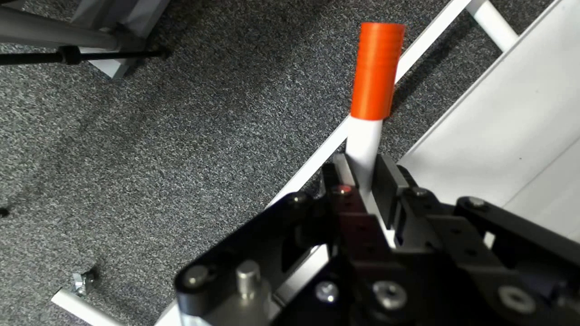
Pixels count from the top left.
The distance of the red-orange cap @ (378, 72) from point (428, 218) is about 0.075 m.
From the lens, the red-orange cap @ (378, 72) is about 0.148 m away.
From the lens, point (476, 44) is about 0.808 m away.
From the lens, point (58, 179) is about 0.891 m away.
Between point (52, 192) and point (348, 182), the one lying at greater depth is point (52, 192).
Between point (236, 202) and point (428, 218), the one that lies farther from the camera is point (236, 202).
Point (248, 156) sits 0.880 m from the camera.
